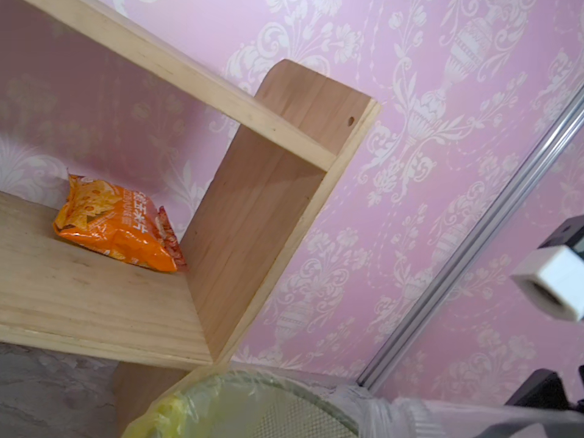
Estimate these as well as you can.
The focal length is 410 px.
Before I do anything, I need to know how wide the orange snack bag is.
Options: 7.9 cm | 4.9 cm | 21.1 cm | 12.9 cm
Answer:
7.9 cm
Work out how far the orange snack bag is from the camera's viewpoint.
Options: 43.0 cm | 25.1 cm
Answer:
43.0 cm
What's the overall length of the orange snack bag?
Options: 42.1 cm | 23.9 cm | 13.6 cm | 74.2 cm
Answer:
13.6 cm
